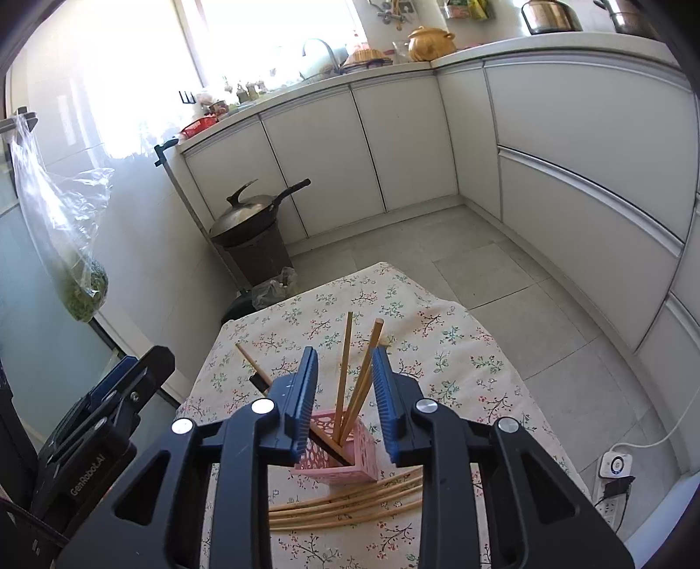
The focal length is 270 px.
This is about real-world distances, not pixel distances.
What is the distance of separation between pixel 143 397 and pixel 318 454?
0.24 m

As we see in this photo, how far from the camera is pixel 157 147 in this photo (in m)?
0.62

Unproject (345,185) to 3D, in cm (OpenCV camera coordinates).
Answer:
(0.0, -47.6, 117.3)

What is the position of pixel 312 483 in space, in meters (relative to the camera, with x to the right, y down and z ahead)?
(-0.046, 0.266, 0.298)

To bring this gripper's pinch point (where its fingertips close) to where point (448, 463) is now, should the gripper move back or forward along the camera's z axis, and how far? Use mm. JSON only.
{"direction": "back", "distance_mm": 72}

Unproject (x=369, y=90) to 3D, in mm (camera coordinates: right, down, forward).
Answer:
(102, -841, 913)

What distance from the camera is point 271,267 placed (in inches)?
42.37

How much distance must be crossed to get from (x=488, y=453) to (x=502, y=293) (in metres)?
0.87

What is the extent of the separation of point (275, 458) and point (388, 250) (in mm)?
1158

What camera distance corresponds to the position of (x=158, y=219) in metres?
0.74

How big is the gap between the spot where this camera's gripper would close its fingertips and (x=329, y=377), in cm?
32.6

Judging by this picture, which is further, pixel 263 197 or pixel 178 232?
pixel 263 197

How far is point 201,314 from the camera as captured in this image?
2.927 ft

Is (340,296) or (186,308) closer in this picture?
(340,296)

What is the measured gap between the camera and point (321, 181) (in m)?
1.15

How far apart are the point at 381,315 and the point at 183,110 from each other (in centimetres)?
145.4

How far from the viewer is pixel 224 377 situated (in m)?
0.50

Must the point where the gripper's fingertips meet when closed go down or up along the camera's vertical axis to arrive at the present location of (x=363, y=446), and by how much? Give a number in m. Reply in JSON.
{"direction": "down", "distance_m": 0.136}

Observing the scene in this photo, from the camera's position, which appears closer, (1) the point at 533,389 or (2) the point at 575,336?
(1) the point at 533,389

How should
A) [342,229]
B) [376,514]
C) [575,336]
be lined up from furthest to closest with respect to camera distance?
[342,229], [575,336], [376,514]

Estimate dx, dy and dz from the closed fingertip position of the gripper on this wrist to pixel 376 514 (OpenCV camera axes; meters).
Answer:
(0.036, 0.238, 0.113)

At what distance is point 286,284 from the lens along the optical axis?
1070mm

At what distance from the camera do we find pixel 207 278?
997 millimetres

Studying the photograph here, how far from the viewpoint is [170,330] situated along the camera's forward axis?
0.70 metres

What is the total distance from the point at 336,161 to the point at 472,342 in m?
0.99

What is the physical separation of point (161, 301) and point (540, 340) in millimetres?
1123

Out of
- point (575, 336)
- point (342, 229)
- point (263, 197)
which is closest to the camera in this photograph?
point (575, 336)
